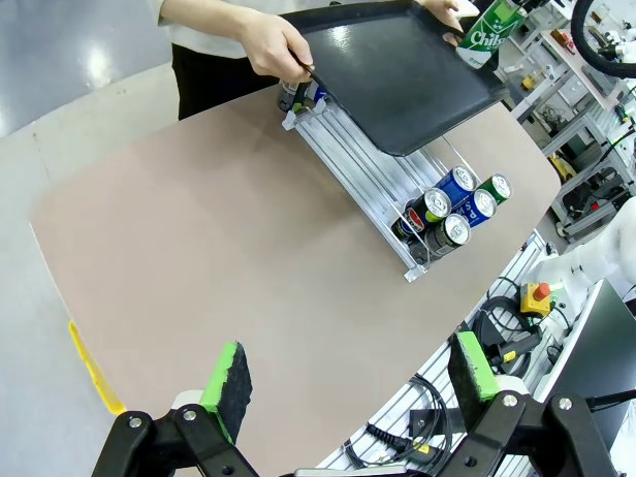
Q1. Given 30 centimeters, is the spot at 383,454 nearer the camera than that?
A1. Nope.

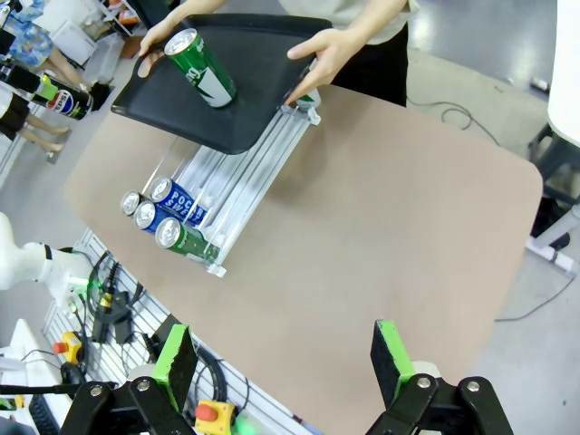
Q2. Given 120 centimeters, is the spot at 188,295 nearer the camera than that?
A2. Yep.

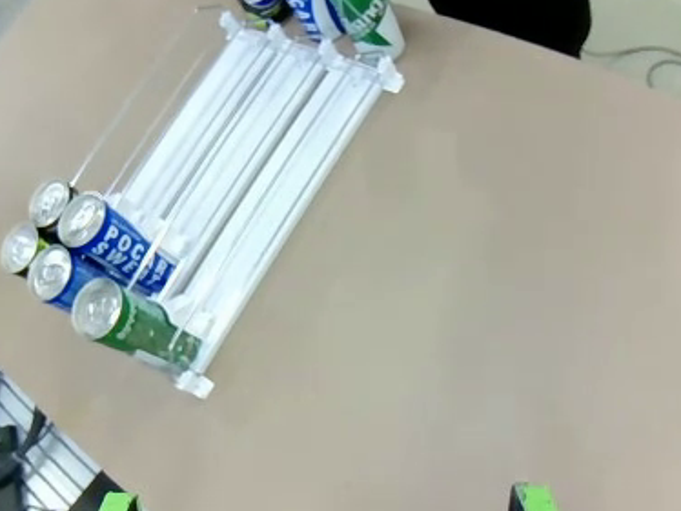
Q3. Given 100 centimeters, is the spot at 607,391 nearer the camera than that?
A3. Yep.

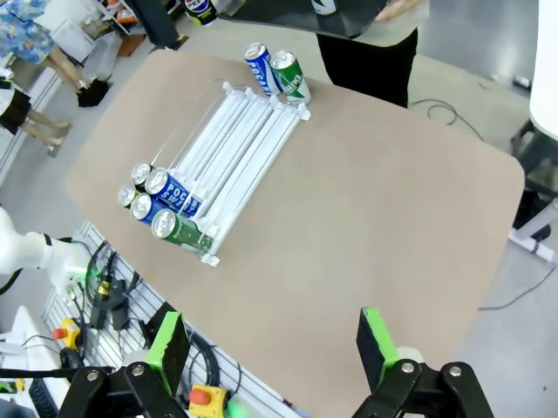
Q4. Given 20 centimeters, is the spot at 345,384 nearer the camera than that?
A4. Nope.

